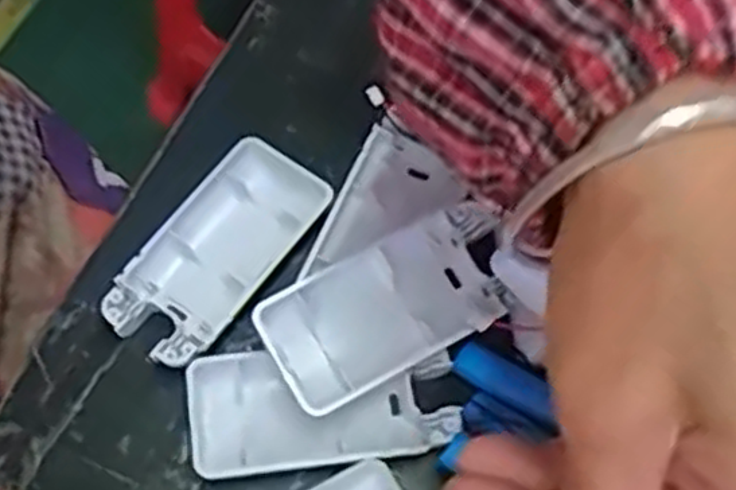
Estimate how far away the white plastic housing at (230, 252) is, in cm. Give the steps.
Opposite edges: (280, 152), (121, 337)
Actual span ≈ 9.5 cm
Apparent span = √((280 - 121)² + (337 - 152)²) = 244 px
Focal length ≈ 870 px
Depth = focal length × actual span / apparent span = 870 × 9.5 / 244 = 33.9 cm
